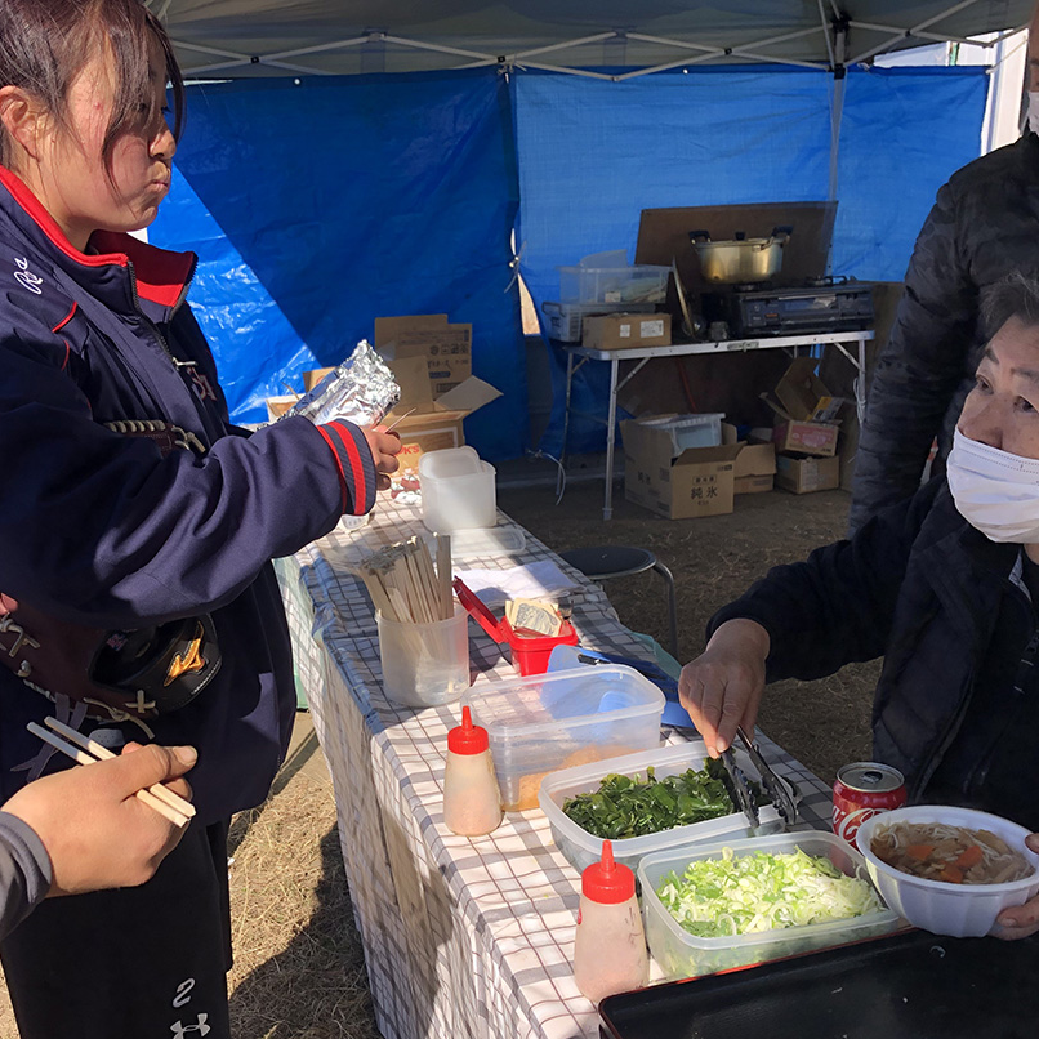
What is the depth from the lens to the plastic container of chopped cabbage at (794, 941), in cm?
122.9
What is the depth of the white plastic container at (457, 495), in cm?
323.0
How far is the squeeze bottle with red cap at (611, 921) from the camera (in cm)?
122.2
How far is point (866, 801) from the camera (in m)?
1.418
